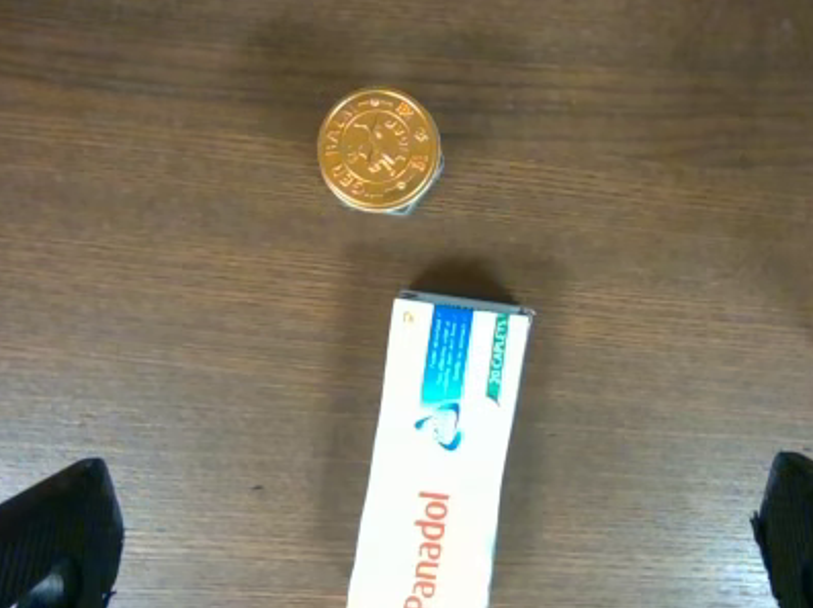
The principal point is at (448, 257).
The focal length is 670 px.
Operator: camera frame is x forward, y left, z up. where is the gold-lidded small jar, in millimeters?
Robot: (213, 22, 39)
